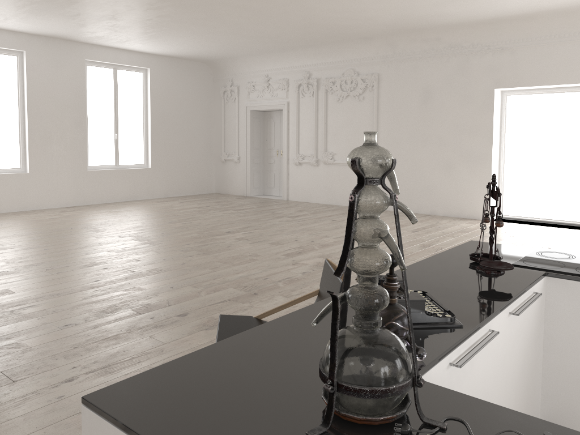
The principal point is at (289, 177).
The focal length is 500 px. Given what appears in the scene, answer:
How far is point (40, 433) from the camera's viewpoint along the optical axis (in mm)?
2595

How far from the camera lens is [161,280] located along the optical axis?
5503 mm

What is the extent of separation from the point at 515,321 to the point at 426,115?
9.02m

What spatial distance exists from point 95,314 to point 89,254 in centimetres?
256

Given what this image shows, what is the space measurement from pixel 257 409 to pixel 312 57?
11797 millimetres

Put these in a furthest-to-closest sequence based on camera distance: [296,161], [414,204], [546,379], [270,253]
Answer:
[296,161] → [414,204] → [270,253] → [546,379]

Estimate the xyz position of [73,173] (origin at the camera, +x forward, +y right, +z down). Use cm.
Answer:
(1170, -506, -10)

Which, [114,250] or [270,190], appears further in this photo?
[270,190]

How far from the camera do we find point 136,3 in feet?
27.3

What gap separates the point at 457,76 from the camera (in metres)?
10.2

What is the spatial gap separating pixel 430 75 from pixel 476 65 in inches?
38.0

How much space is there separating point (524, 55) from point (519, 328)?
28.0 feet

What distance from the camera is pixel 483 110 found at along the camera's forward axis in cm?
991

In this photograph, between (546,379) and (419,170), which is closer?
(546,379)

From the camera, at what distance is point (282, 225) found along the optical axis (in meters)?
9.18

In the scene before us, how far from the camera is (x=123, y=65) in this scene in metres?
12.7

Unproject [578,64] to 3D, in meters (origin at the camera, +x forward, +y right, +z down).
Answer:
(8.83, 5.08, -1.99)

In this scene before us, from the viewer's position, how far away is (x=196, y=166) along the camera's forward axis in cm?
1452

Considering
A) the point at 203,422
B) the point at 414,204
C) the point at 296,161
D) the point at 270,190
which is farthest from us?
the point at 270,190

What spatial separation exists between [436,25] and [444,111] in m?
1.77

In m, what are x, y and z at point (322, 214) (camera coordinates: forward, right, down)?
(10.68, 0.69, 0.79)

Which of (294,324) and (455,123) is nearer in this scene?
(294,324)

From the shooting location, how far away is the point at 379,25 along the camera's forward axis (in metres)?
9.76
